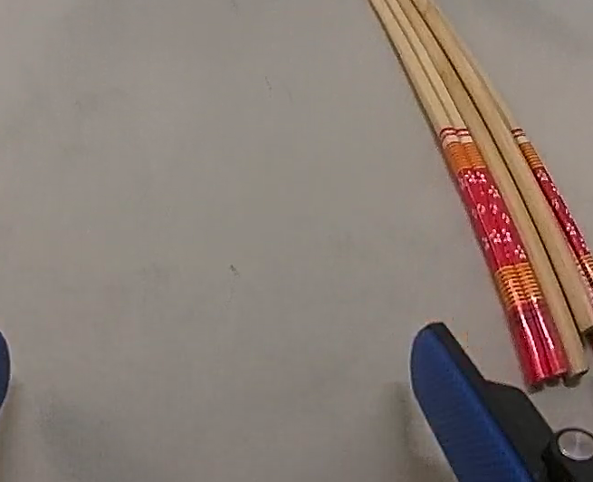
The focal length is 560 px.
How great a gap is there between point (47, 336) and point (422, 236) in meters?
0.10

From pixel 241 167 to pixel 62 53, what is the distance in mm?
83

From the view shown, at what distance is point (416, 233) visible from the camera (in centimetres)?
15.5

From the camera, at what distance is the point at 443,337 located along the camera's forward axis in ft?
0.36

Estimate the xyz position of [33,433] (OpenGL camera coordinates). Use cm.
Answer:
(-5.6, -4.4, -10.7)

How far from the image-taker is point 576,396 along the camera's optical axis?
13.2cm

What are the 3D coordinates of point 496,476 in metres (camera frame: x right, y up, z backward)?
(0.033, -0.038, -0.080)

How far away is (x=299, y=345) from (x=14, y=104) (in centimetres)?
12.0

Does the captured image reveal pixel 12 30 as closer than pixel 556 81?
Yes

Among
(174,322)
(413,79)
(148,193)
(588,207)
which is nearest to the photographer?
(174,322)

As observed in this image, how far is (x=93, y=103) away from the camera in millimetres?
166

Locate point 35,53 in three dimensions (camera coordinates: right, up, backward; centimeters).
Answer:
(-9.3, 6.8, -17.7)

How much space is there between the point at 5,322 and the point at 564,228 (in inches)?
6.30

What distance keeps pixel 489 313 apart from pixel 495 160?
54 mm

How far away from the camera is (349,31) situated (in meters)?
0.21

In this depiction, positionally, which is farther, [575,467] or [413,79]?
[413,79]

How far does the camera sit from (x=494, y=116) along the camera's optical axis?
18.3cm

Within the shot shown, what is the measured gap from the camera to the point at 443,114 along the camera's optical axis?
7.11 inches

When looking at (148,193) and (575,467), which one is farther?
(148,193)

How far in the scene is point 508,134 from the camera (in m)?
0.18

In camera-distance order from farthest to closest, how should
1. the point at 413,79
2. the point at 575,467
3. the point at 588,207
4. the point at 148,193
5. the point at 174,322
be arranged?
the point at 413,79, the point at 588,207, the point at 148,193, the point at 174,322, the point at 575,467

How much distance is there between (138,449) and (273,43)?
5.84 inches

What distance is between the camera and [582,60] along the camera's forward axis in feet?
0.75
